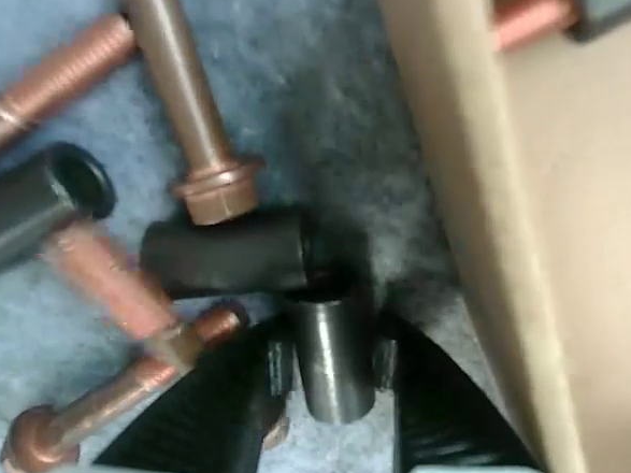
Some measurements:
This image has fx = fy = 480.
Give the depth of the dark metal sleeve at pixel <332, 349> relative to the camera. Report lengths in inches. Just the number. 4.1
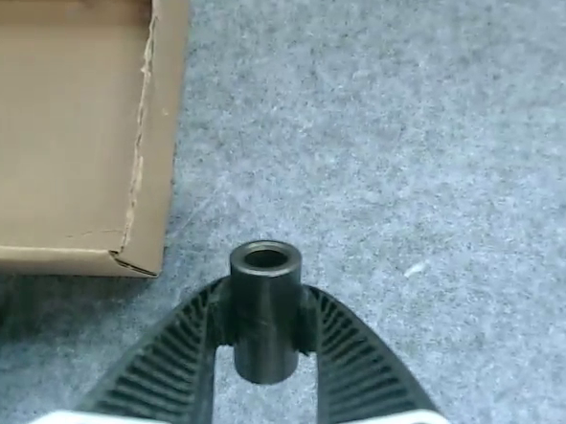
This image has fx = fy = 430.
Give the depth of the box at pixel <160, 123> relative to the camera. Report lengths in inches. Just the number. 7.2
